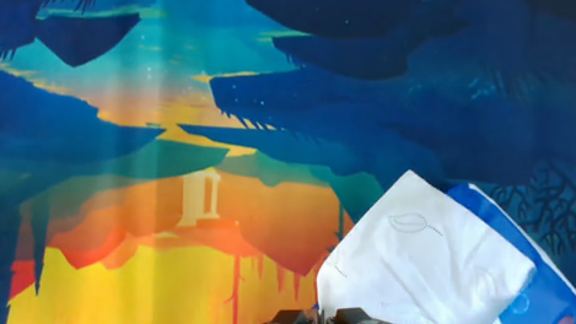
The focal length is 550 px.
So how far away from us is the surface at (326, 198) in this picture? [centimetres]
about 31.0 cm
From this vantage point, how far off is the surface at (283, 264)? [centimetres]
about 30.9 cm
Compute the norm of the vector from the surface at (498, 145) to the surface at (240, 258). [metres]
about 0.158 m
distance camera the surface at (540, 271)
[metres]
about 0.261 m
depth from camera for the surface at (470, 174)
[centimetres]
about 30.7 cm
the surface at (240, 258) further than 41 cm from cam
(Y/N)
N
